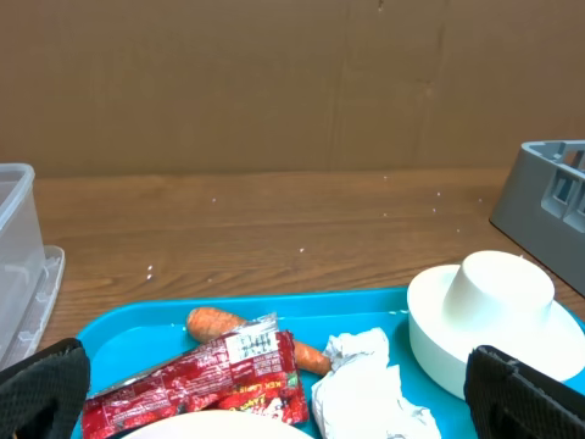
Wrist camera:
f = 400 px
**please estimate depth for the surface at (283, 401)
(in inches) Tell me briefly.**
About 10.2 inches.

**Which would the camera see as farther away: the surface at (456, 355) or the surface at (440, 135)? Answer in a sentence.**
It would be the surface at (440, 135).

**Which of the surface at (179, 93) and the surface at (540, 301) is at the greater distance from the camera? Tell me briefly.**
The surface at (179, 93), I'd say.

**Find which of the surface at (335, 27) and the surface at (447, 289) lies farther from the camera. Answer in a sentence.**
I think the surface at (335, 27).

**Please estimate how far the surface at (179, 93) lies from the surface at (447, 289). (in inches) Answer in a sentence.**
It comes to 17.1 inches.

